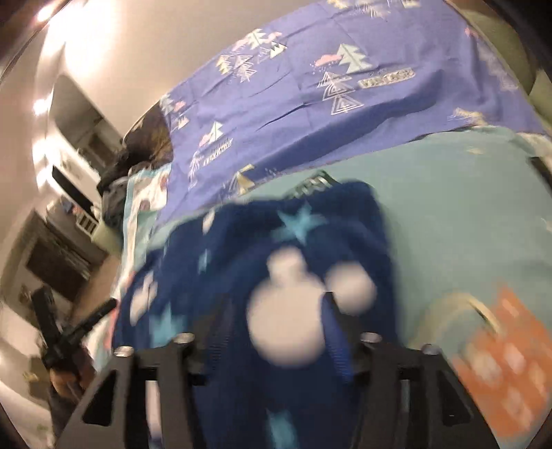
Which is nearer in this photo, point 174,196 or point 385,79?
point 385,79

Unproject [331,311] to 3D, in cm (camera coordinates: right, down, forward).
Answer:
(2.6, 3.3, 9.8)

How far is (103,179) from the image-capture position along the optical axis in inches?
37.67

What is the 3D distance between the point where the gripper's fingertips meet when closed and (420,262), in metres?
0.126

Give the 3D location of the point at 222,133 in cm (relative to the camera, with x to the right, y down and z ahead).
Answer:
(-21.3, -42.3, 72.5)

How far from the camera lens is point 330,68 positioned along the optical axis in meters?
0.467

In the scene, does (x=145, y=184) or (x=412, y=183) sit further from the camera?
(x=145, y=184)

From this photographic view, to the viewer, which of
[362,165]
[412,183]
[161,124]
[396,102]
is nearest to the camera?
[412,183]

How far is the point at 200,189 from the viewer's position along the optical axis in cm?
67.5

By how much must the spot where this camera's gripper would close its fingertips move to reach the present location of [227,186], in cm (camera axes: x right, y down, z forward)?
(-13.2, -18.6, 41.2)

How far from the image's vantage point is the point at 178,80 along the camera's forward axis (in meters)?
0.881

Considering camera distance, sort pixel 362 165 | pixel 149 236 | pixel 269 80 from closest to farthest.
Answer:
pixel 362 165
pixel 269 80
pixel 149 236

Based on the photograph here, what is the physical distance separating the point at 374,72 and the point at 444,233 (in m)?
0.540

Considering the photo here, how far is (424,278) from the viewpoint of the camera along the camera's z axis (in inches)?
5.67

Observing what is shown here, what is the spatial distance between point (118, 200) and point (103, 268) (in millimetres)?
3164

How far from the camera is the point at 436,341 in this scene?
0.110 m

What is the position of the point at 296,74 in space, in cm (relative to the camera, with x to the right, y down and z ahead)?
(6.1, -54.6, 52.9)

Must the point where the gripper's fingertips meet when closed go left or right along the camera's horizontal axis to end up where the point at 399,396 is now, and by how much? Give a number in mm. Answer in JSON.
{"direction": "right", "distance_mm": 36}

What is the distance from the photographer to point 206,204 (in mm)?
588

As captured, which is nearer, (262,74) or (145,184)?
(262,74)

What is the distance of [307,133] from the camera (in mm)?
465

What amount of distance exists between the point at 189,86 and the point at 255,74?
432 mm

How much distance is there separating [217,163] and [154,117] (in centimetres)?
72.2

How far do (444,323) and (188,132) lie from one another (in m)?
1.121

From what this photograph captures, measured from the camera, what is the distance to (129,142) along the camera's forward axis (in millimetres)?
1008

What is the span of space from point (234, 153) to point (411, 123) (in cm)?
50.2

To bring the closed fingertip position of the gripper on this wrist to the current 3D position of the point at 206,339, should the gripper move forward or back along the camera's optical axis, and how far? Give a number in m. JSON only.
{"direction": "back", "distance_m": 0.053}
